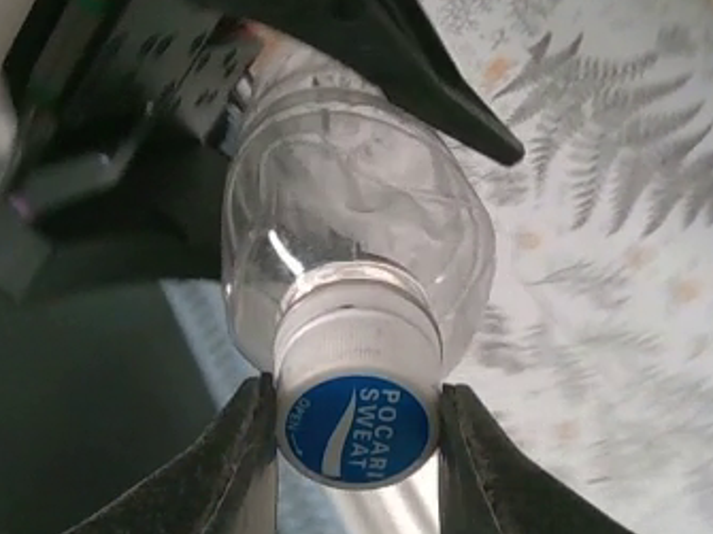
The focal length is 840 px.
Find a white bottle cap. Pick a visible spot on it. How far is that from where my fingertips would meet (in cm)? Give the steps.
Where the fingertips would meet: pixel (364, 396), depth ≈ 14.9 cm
White bottle cap: pixel (358, 345), depth ≈ 13.8 cm
Forward = object depth − fingertip depth = 13.8 − 14.9 = -1.1 cm
Right of the fingertips ≈ -0.1 cm
Down from the fingertips ≈ -1.0 cm
Total distance = √(forward² + right² + down²) = √((-1.1)² + (-0.1)² + (-1.0)²) = 1.5 cm
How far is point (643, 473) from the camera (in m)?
0.42
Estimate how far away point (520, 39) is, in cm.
49.6
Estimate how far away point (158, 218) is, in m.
0.21
